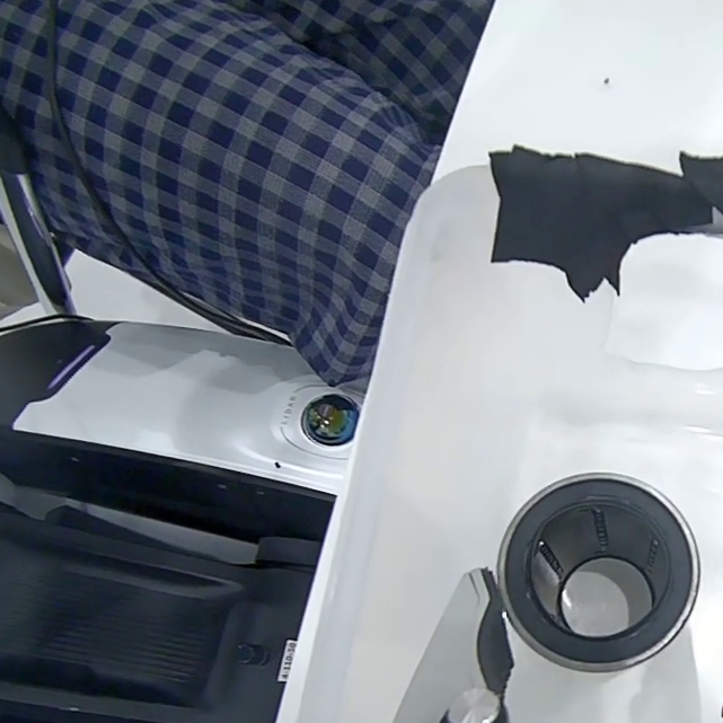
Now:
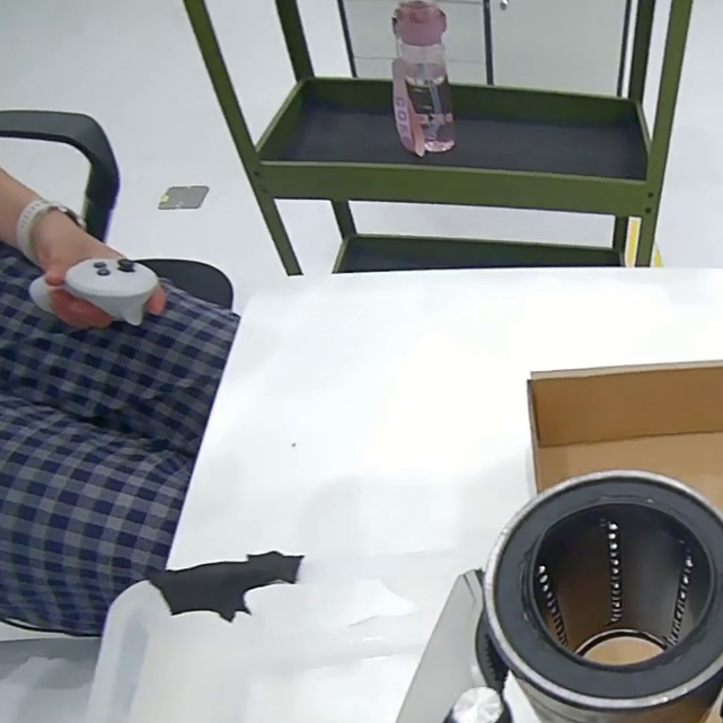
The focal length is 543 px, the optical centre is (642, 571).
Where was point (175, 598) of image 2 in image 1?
[509, 223]
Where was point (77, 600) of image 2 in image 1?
[266, 278]
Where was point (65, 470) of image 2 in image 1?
[273, 85]
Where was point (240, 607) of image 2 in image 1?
[611, 272]
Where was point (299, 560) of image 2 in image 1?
out of view
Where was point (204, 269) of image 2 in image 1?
out of view
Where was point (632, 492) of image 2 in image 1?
moved
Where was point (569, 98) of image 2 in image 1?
out of view
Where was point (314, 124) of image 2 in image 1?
out of view
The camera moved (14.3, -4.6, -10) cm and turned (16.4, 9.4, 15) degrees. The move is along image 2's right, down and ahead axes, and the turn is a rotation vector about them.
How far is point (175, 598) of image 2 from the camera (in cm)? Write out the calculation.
In image 1: (509, 223)
Lens distortion: too large to triangulate
Estimated depth ~ 24.0 cm
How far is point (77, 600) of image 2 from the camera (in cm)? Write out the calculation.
In image 1: (266, 278)
Lens distortion: too large to triangulate
Estimated depth ~ 44.4 cm
